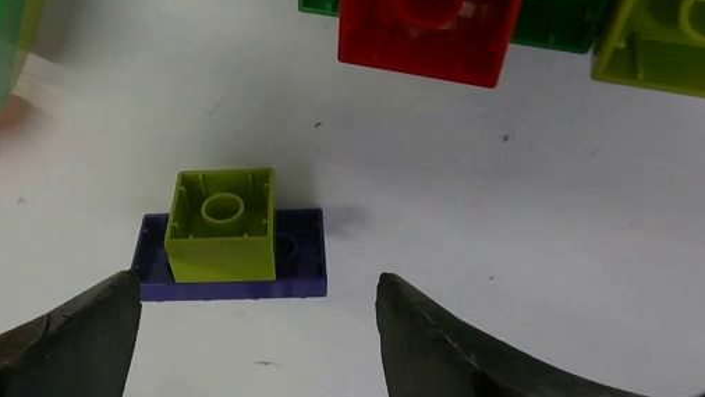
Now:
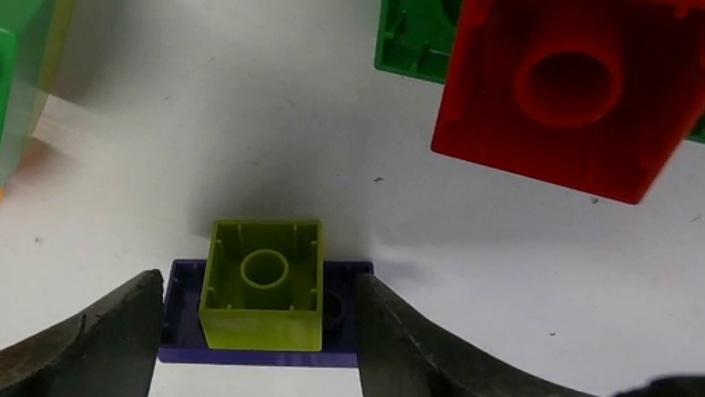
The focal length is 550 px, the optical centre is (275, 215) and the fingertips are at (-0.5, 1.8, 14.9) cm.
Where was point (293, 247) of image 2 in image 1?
[248, 192]
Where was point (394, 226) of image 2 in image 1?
[336, 172]
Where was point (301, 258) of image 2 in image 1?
[257, 207]
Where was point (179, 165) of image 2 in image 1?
[144, 119]
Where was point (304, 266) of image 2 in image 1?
[259, 210]
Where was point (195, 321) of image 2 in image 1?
[164, 264]
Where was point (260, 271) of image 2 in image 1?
[218, 209]
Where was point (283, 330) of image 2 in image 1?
[240, 263]
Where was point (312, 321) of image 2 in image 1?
[265, 251]
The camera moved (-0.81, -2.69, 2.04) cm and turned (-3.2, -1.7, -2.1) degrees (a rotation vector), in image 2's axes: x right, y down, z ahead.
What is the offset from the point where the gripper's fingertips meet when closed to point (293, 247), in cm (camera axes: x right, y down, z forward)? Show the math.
Match in image 1: (248, 192)
Lens distortion: small
Corrected for the turn = (248, 192) rotated by (3.2, 1.7, 2.1) degrees = (266, 160)
Shift in y = 160 - 247 = -87 px
Pixels from centre = 160 - 215 = -55 px
Depth = (focal length * move down - pixels from centre * move ahead) / shift = (550 * (-2.69) - (-55) * 2.04) / (-87) = (-1479.5 - (-112.2)) / (-87) = -1367.3 / (-87) = 15.7 cm
Right of the camera = (x - centre x) * depth / focal length = (293 - 275) * 15.7 / 550 = 0.5 cm
Down from the camera = (y - centre y) * depth / focal length = (247 - 215) * 15.7 / 550 = 0.9 cm
Offset = (right, down, depth) - fingertips = (0.5, 0.9, 15.7) - (-0.5, 1.8, 14.9) = (1.0, -0.9, 0.8) cm
Between the fingers? maybe
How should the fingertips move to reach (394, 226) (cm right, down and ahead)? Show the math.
Match in image 1: (336, 172)
Lens distortion: small
Corrected for the turn = (336, 172) rotated by (3.2, 1.7, 2.1) degrees = (355, 143)
Shift in y = 143 - 226 = -83 px
Pixels from centre = 143 - 215 = -72 px
Depth = (focal length * move down - pixels from centre * move ahead) / shift = (550 * (-2.69) - (-72) * 2.04) / (-83) = (-1479.5 - (-146.88)) / (-83) = -1332.62 / (-83) = 16.1 cm
Right of the camera = (x - centre x) * depth / focal length = (394 - 275) * 16.1 / 550 = 3.5 cm
Down from the camera = (y - centre y) * depth / focal length = (226 - 215) * 16.1 / 550 = 0.3 cm
Offset = (right, down, depth) - fingertips = (3.5, 0.3, 16.1) - (-0.5, 1.8, 14.9) = (4.0, -1.5, 1.2) cm
Between the fingers? no
